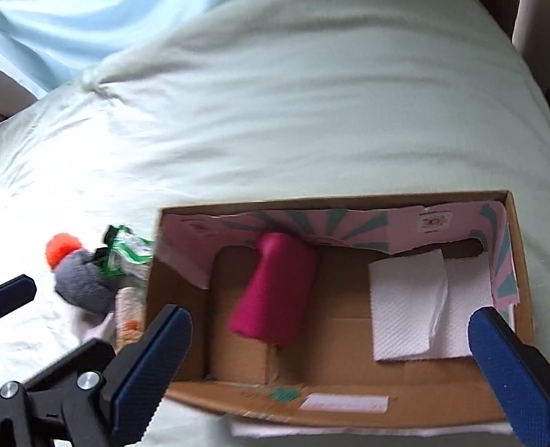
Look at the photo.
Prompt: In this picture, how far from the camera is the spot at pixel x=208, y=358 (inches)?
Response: 13.4in from the camera.

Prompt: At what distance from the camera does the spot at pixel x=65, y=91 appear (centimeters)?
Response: About 76.3cm.

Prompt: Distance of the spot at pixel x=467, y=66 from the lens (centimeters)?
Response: Approximately 35.3cm.

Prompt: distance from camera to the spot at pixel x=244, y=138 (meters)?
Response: Estimated at 0.439m.

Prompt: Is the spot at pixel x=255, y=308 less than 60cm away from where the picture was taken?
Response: Yes.

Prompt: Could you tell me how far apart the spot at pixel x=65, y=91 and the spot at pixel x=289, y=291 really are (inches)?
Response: Estimated: 35.6in.

